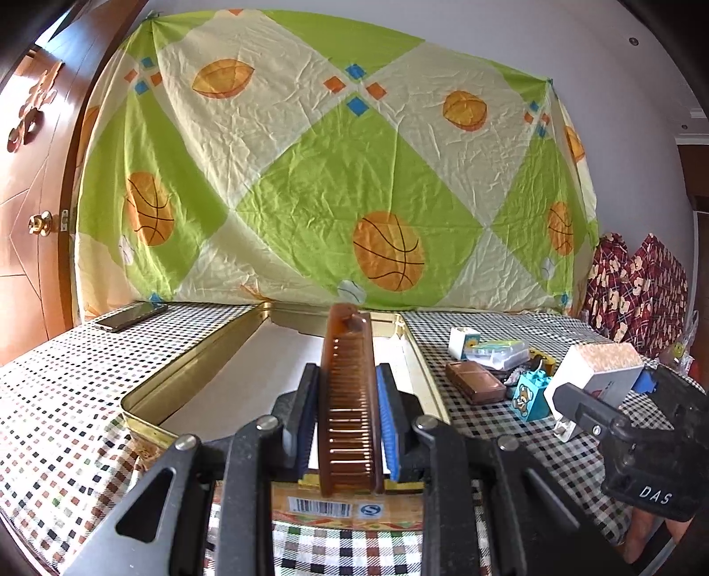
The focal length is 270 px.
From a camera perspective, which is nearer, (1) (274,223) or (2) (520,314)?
(1) (274,223)

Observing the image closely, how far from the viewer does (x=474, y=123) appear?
1.630 feet

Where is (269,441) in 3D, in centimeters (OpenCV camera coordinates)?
(-2.3, 4.1, 7.1)

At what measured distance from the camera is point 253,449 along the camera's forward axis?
6.5cm

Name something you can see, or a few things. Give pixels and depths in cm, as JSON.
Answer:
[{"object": "phone", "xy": [130, 315], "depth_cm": 38.4}, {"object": "gold tin", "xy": [199, 367], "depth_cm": 21.2}, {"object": "brown comb", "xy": [350, 399], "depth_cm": 10.8}, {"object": "brown case", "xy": [476, 382], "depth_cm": 25.2}, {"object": "small white block", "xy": [460, 343], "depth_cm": 33.8}, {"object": "blue bear block", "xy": [532, 396], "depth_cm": 19.8}]

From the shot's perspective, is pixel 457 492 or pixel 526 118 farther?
pixel 526 118

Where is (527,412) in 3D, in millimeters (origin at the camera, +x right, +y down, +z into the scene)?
(172, 104, 201)

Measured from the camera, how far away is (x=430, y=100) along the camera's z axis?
1.544 feet

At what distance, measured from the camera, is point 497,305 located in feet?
1.986

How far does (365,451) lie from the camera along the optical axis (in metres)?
0.092

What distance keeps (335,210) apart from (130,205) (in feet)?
1.468

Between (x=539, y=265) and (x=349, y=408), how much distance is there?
2.414ft

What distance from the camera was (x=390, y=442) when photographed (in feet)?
0.254

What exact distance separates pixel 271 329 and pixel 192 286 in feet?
0.832

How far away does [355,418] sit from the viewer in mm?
102

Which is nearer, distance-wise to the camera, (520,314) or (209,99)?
(209,99)

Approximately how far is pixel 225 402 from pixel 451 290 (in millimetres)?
516

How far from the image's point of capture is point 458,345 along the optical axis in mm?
342
